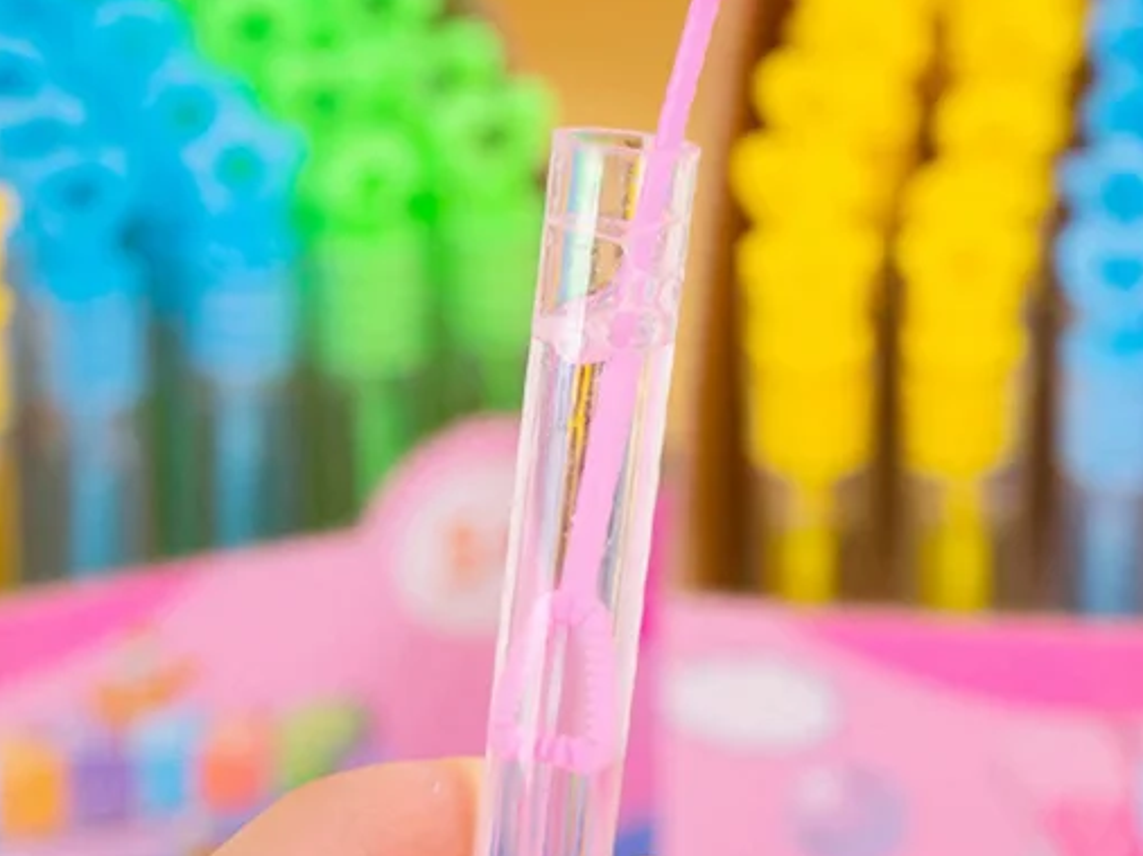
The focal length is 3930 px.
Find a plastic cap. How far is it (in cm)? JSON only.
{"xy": [1119, 409], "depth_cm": 40.1}
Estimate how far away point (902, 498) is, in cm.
41.4
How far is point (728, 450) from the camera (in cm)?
41.8
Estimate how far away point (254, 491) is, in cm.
42.3
